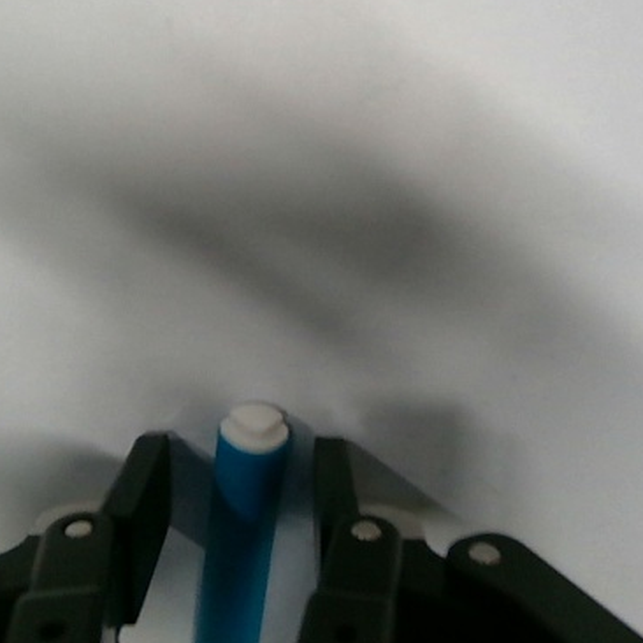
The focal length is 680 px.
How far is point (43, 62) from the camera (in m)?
0.146
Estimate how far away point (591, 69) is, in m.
0.140
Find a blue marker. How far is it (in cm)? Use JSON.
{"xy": [253, 440], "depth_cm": 15.1}
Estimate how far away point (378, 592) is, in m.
0.097
